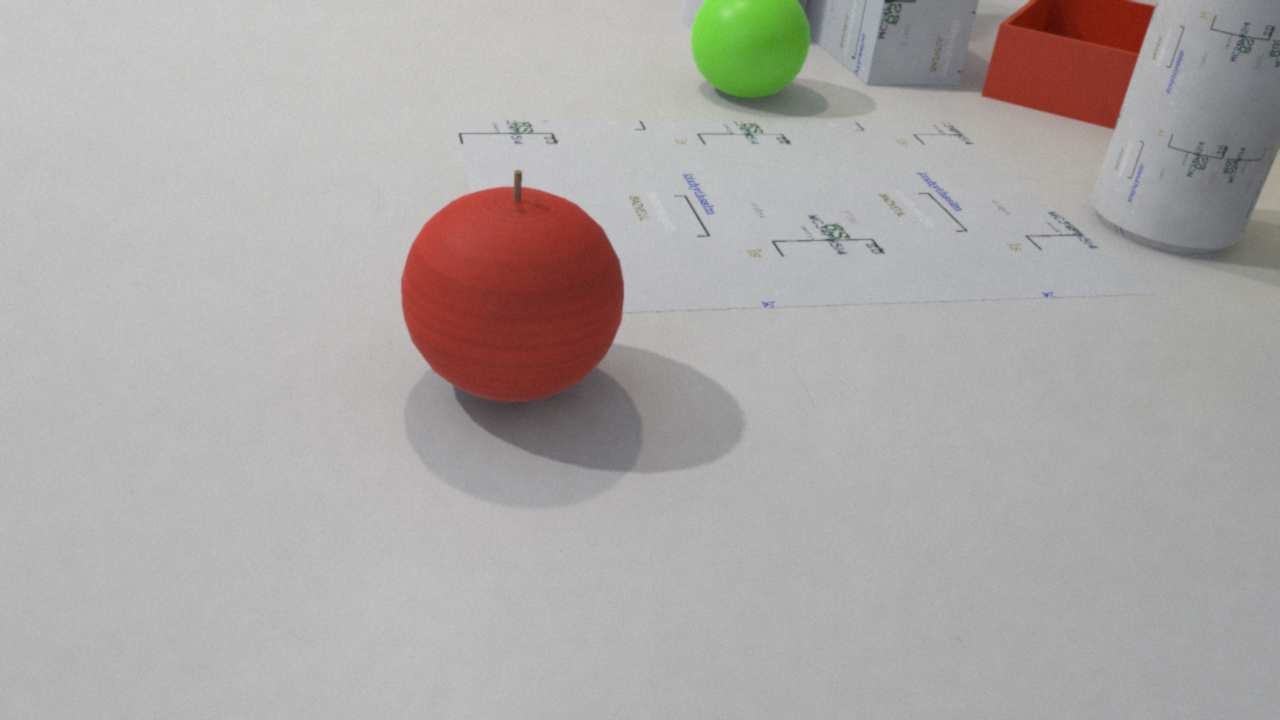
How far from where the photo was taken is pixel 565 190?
546mm

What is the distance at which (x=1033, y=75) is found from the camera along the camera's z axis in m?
0.71

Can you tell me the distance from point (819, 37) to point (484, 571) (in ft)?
1.90

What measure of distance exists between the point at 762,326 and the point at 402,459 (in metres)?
0.16

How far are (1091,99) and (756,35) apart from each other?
0.22m

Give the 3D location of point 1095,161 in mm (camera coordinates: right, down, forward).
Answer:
(263, -115, 647)

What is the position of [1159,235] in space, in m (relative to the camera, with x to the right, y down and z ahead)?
(0.252, -0.060, 0.543)

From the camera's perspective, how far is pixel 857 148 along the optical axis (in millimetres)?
629

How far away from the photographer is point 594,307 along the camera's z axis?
0.36 metres

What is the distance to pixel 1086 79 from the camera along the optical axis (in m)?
0.69

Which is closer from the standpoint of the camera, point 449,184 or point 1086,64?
point 449,184

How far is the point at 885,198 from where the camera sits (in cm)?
57.3

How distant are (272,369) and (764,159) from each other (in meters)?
0.31

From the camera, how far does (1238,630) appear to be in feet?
1.08

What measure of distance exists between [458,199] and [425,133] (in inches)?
9.10

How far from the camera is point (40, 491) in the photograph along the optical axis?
13.05 inches

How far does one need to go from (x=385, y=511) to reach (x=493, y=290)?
7.5 centimetres

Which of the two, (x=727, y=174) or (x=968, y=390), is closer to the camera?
(x=968, y=390)

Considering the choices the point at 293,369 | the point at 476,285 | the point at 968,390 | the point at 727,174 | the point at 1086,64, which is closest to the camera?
the point at 476,285

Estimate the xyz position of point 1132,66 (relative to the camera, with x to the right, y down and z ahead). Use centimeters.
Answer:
(29.7, -17.7, 67.7)

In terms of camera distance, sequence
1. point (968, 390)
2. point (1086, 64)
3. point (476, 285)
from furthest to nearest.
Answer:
point (1086, 64)
point (968, 390)
point (476, 285)

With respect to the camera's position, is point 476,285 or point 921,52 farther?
point 921,52

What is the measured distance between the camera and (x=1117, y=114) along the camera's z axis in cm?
69.3
